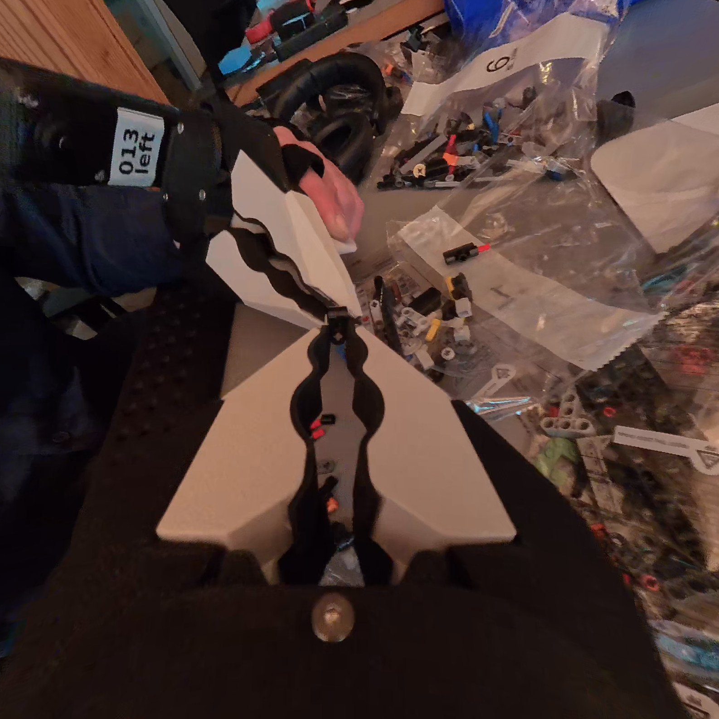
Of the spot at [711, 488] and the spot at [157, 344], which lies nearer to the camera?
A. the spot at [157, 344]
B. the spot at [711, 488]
B.
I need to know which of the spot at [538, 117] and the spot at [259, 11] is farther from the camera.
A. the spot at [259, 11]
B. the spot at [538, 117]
A.
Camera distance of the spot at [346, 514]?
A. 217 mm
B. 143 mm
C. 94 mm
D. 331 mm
A.
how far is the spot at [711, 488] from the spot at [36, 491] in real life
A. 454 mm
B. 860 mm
A.
